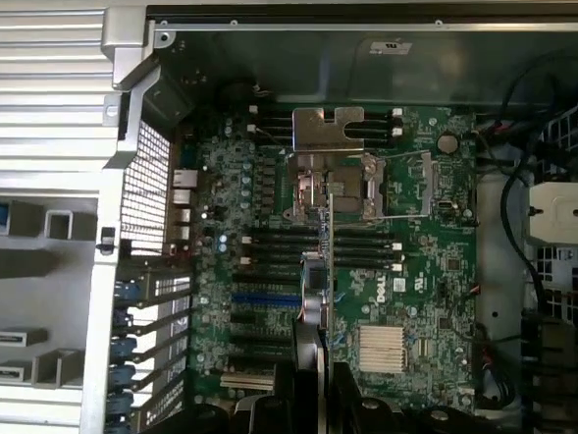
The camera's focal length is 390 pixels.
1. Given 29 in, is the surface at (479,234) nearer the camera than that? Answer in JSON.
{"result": true}
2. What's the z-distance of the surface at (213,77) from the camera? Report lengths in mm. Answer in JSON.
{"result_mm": 363}
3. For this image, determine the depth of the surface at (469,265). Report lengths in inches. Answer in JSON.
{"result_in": 15.2}
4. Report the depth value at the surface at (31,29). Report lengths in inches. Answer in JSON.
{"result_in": 18.5}
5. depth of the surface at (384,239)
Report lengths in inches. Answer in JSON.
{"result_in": 15.4}
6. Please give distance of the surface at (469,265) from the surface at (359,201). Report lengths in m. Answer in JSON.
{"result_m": 0.126}
